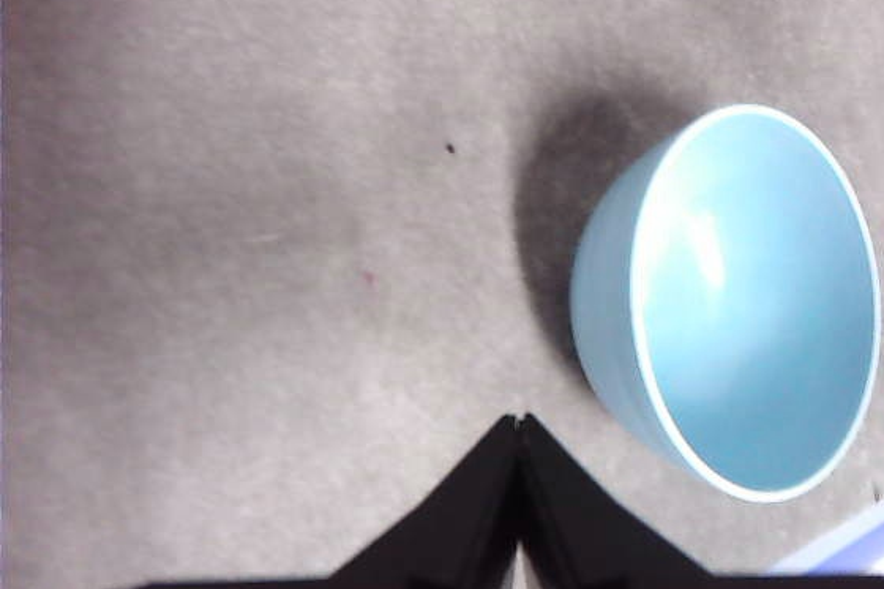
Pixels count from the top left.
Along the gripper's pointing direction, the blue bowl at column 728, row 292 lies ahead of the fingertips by 16 cm.
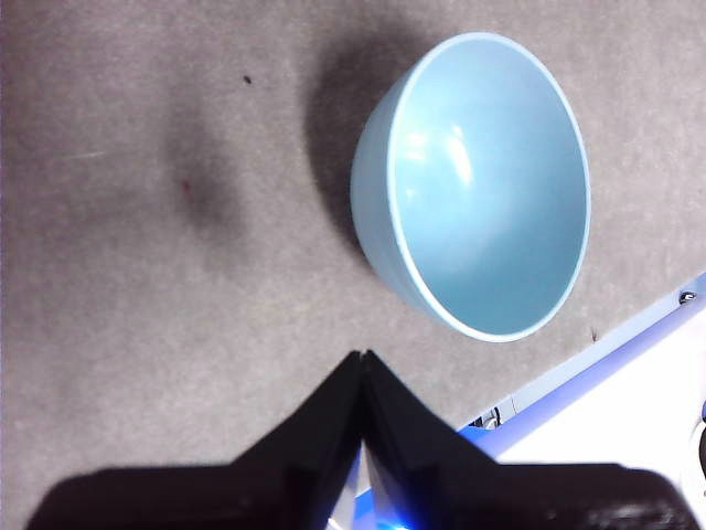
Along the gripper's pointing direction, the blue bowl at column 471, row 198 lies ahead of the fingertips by 15 cm.
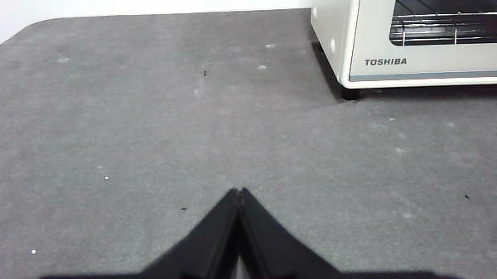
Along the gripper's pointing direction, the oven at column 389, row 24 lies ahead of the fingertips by 27 cm.
